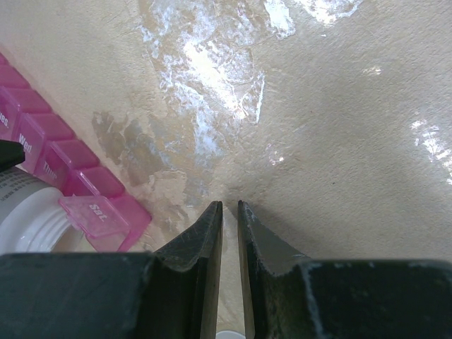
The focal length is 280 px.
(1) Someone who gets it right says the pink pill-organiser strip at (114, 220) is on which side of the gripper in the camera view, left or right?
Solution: Left
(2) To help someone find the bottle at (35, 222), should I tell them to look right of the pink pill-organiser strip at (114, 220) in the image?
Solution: No
